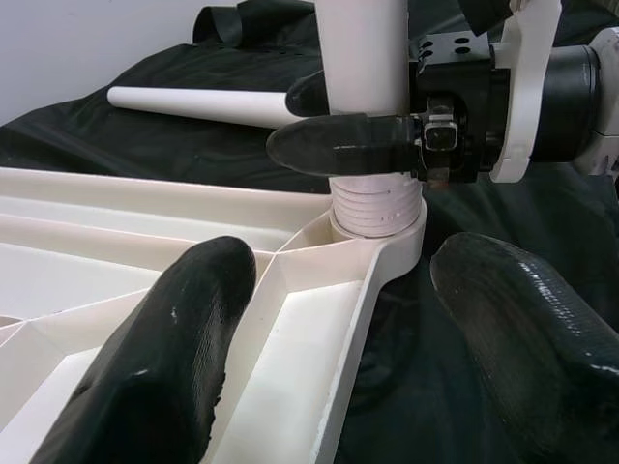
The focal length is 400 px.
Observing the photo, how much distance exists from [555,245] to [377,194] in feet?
0.394

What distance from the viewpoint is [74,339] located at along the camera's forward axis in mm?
217

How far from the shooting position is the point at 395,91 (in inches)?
6.67

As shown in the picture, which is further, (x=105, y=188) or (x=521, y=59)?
(x=105, y=188)

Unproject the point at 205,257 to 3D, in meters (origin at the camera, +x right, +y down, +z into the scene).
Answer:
(-0.022, 0.006, 0.083)

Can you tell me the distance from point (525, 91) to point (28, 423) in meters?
0.277

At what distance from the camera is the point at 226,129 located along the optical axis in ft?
1.332

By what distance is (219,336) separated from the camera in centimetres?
7.5

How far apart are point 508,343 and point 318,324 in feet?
0.440

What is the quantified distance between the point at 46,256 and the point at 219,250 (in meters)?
0.258

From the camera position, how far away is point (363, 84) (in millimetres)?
167

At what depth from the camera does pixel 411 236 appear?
215 millimetres

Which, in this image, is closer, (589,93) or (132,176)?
(589,93)

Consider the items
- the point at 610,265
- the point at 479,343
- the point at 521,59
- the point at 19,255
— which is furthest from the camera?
the point at 19,255

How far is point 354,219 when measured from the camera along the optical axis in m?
0.212

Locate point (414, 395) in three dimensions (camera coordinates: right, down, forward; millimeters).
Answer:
(49, 77, 180)

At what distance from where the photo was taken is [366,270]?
8.33 inches

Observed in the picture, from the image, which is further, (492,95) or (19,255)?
(19,255)

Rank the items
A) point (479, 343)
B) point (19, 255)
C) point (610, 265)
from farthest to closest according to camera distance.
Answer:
point (19, 255)
point (610, 265)
point (479, 343)

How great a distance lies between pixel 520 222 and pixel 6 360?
12.10 inches

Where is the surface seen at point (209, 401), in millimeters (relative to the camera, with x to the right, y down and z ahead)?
(-18, 30, 68)

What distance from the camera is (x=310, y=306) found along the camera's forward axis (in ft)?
0.679

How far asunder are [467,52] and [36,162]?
1.376ft
